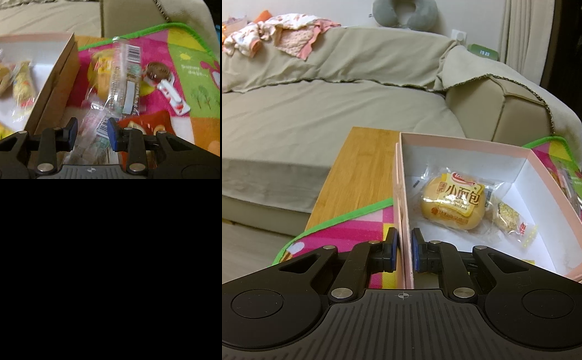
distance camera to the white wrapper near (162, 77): 23.8 centimeters
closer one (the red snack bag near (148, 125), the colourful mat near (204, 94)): The red snack bag
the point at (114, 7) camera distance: 30.6 centimeters
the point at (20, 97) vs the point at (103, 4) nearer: The point at (20, 97)
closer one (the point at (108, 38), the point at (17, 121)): The point at (17, 121)
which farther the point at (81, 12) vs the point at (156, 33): The point at (81, 12)
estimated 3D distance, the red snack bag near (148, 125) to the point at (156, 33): 23.5 centimeters
